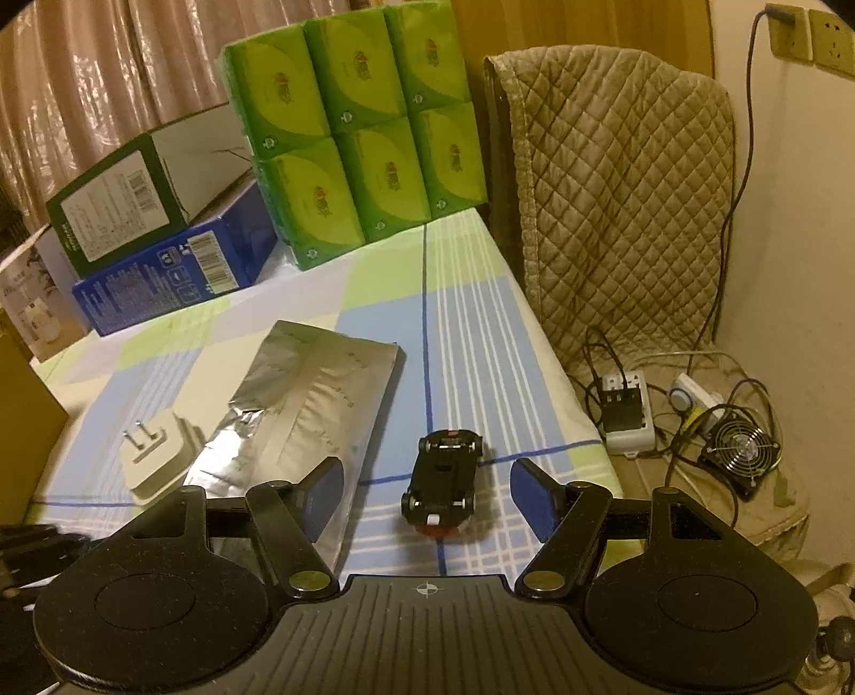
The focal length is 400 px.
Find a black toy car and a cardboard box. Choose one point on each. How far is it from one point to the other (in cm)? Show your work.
Black toy car: at (437, 500), depth ≈ 16.9 cm
Cardboard box: at (147, 189), depth ≈ 31.1 cm
Offset in the image plane ≈ 38.6 cm
Depth offset = 31.1 - 16.9 = 14.2 cm
Total distance = √(offset in the image plane² + depth offset²) = √(38.6² + 14.2²) = 41.1 cm
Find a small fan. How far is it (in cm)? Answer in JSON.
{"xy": [737, 447], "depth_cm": 43.9}
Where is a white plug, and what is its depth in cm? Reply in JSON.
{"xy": [158, 452], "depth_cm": 21.3}
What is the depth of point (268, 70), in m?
0.272
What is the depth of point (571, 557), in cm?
6.3
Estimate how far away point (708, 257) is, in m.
0.528
